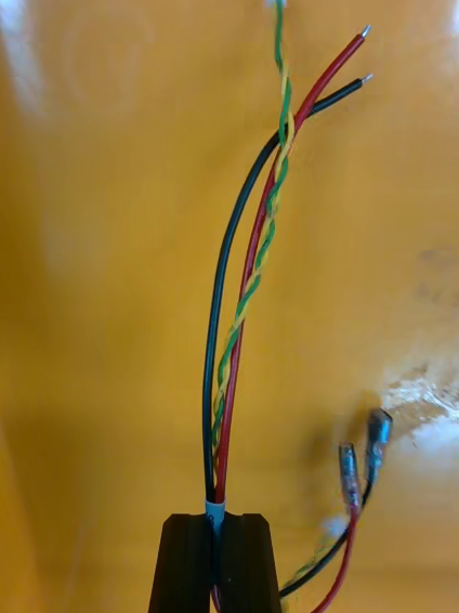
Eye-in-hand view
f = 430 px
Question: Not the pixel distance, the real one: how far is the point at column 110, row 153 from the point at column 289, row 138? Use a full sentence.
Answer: Taking depth into account, the point at column 110, row 153 and the point at column 289, row 138 are 1.7 in apart.

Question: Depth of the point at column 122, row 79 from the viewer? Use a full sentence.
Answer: The photo places the point at column 122, row 79 at a depth of 3.8 in.

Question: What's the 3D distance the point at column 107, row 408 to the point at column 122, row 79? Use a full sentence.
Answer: Going straight from the point at column 107, row 408 to the point at column 122, row 79 covers 3.6 in.

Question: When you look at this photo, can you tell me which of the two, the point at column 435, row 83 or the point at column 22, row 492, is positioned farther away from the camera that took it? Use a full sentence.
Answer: For the point at column 435, row 83 versus the point at column 22, row 492, the deeper object is the point at column 22, row 492.

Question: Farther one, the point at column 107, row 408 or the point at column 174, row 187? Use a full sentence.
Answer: Given the point at column 107, row 408 and the point at column 174, row 187, the farther one from the lens is the point at column 107, row 408.

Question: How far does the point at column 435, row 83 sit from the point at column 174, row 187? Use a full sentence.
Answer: The straight-line distance between the point at column 174, row 187 and the point at column 435, row 83 is 2.5 in.

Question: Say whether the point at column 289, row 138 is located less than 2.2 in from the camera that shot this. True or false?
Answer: false

